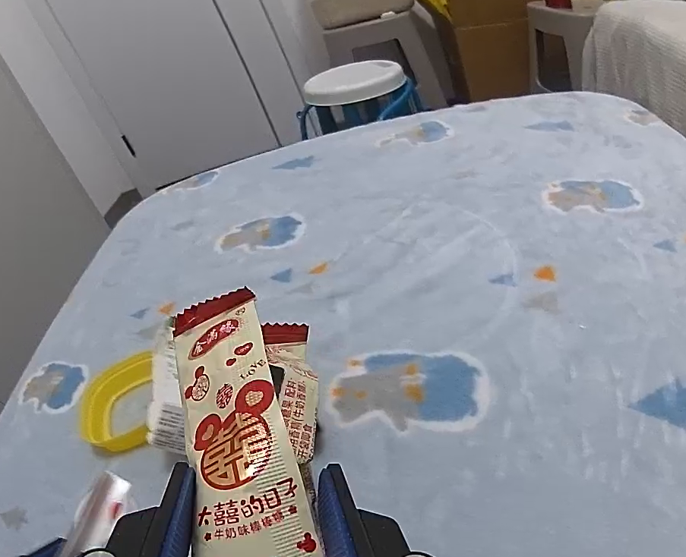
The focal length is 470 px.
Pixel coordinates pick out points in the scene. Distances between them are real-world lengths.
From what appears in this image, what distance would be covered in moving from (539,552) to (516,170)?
327mm

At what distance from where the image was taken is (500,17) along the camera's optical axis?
1.20 m

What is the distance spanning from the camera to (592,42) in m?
0.79

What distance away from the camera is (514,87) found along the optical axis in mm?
1334

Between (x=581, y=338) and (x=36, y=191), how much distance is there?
3.175 ft

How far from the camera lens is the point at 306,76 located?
1692mm

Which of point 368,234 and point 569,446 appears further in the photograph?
point 368,234

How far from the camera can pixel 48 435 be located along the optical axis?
290 millimetres

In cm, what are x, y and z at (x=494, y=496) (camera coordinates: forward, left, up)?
(18.5, -7.2, -9.3)

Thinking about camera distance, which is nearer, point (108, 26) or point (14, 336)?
point (14, 336)

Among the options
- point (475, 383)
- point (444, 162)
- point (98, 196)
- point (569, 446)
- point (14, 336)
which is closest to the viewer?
point (569, 446)

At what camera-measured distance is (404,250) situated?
34.6 centimetres

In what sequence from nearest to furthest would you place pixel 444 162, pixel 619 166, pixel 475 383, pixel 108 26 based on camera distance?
1. pixel 475 383
2. pixel 619 166
3. pixel 444 162
4. pixel 108 26

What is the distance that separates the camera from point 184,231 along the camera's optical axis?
1.586 feet

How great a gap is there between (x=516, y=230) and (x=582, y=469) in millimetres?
190

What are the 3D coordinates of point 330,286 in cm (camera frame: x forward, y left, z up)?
(33.5, 0.9, -0.6)

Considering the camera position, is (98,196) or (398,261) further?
(98,196)

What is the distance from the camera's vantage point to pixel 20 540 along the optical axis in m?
0.21

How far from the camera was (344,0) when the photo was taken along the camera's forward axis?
1259 mm

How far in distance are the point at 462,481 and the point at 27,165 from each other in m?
0.97

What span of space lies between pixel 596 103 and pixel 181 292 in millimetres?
523

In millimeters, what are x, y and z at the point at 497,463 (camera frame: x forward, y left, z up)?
(198, -75, -82)

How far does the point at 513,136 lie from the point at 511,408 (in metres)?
0.33
